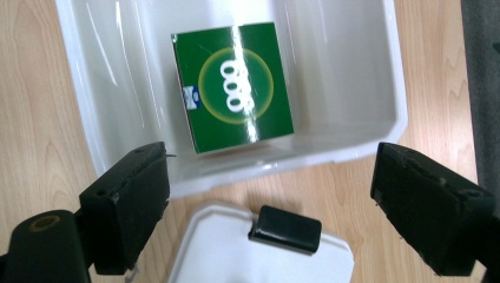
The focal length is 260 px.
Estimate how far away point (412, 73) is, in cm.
30.2
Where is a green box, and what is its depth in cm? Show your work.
Pixel: (230, 68)
Opposite edges: (222, 28), (244, 143)
Size in pixels = sqrt((244 - 222)**2 + (143 - 28)**2) = 117 px
Physical size ~ 8.5 cm
Depth = focal length * physical size / size in pixels = 260 * 8.5 / 117 = 18.9 cm
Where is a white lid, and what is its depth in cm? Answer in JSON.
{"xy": [221, 257], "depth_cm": 23.9}
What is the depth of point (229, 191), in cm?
26.6
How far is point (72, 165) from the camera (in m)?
0.238
